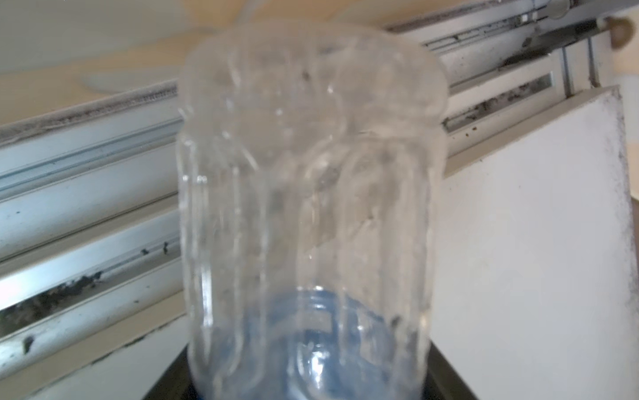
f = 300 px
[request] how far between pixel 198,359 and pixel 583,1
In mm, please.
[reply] Approximately 287 millimetres
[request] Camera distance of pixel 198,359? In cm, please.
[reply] Approximately 7 centimetres
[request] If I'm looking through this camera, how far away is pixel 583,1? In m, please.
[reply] Approximately 0.19 metres
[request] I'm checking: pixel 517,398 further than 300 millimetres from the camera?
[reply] No
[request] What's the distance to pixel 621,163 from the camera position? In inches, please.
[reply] Approximately 8 inches
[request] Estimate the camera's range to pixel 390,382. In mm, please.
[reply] Approximately 71 millimetres
